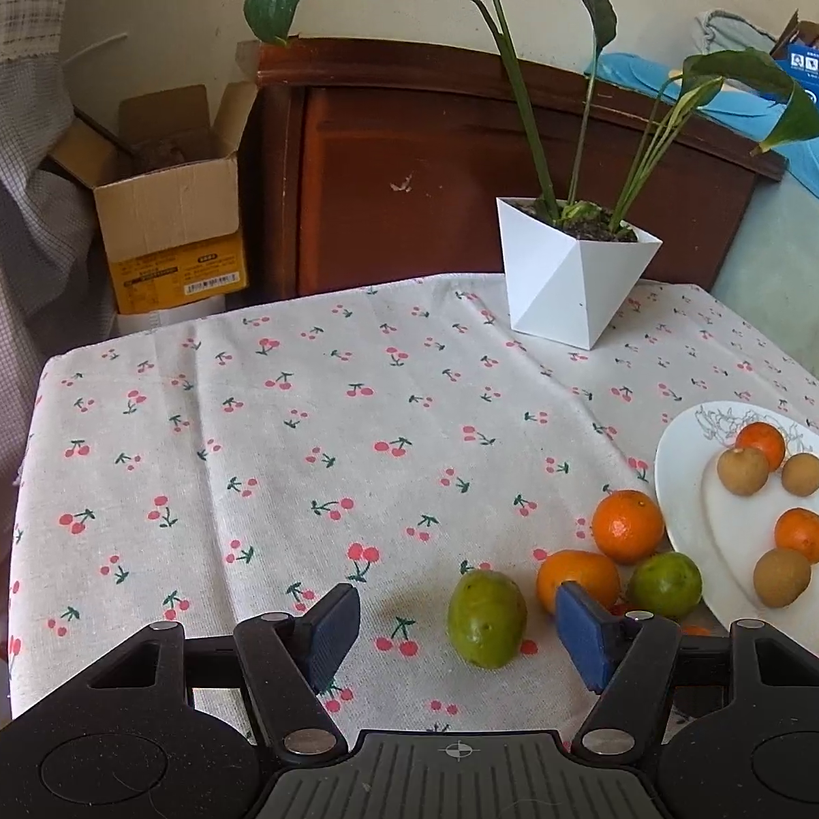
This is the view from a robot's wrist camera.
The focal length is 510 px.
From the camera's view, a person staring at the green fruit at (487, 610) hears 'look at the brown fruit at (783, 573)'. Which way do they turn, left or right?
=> right
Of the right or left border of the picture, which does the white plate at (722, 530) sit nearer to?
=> right
